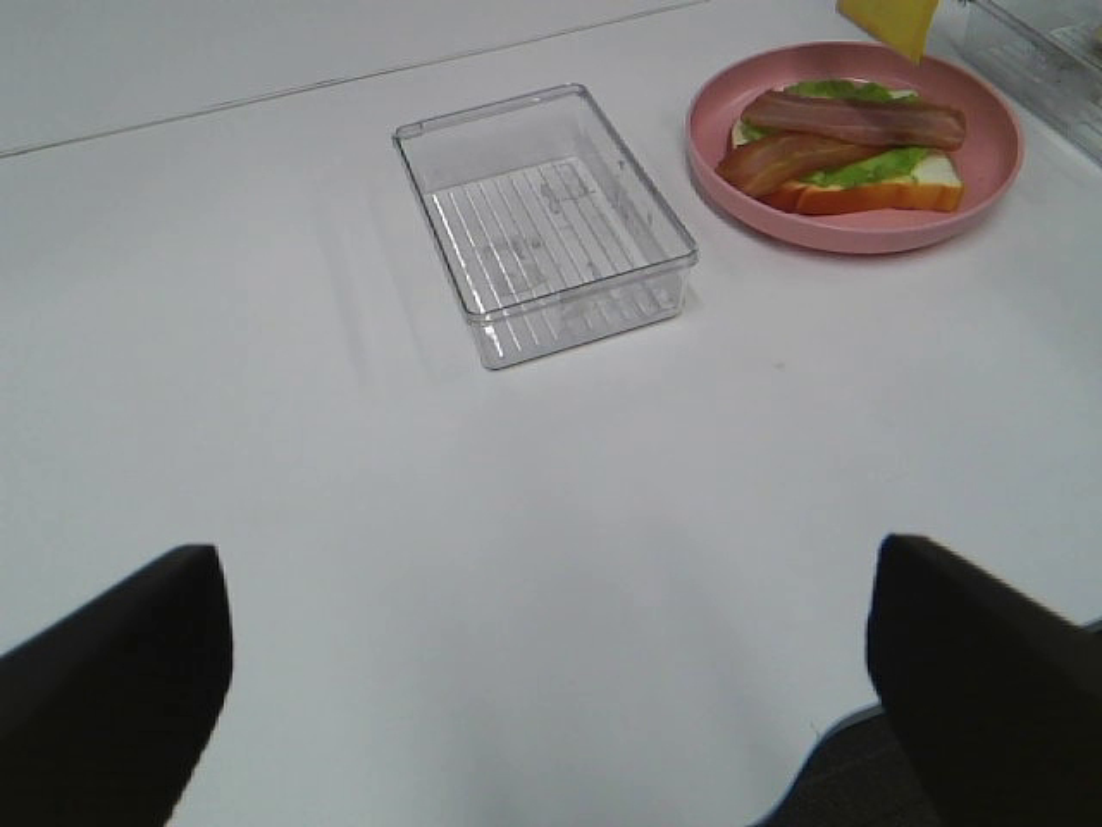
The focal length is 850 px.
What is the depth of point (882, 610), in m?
0.118
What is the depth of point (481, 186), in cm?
58.5
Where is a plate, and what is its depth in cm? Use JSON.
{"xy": [989, 159], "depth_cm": 54.7}
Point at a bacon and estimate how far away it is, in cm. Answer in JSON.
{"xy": [904, 121], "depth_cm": 54.2}
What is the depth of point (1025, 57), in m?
0.598
